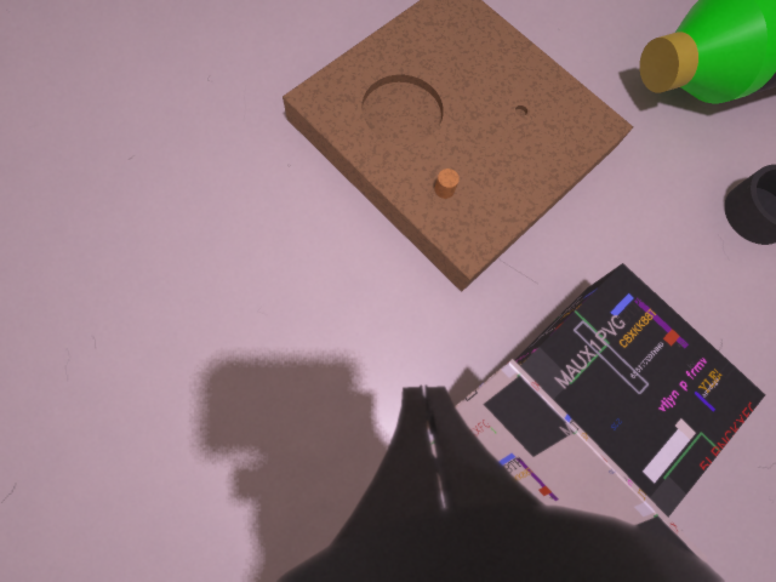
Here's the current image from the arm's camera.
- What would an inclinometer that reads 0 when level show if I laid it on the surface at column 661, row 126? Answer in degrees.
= 0
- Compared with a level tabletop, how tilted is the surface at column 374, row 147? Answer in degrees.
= 0
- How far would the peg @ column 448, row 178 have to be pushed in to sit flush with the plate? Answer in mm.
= 12
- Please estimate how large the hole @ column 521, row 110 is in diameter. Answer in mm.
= 7
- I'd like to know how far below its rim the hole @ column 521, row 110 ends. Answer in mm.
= 3
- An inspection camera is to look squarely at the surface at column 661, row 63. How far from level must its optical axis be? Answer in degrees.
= 0
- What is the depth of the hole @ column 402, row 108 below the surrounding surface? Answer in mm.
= 6
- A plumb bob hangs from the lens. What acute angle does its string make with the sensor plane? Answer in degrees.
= 72
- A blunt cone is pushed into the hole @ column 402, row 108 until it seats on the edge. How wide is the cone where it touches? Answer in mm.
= 46
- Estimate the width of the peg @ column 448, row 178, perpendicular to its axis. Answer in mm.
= 11
